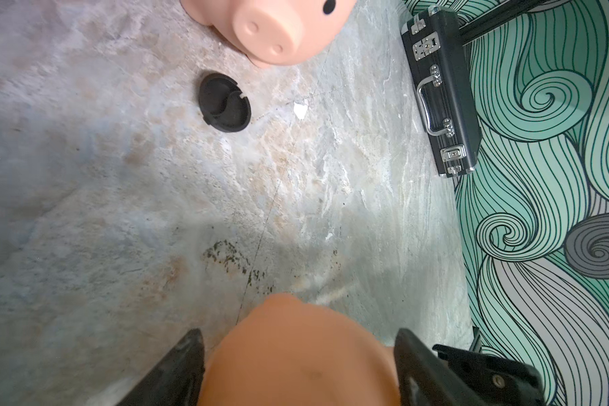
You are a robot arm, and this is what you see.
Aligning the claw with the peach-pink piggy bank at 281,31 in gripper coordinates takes 0.007 m left and 0.111 m up.
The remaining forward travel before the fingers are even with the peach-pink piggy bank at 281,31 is 0.082 m.
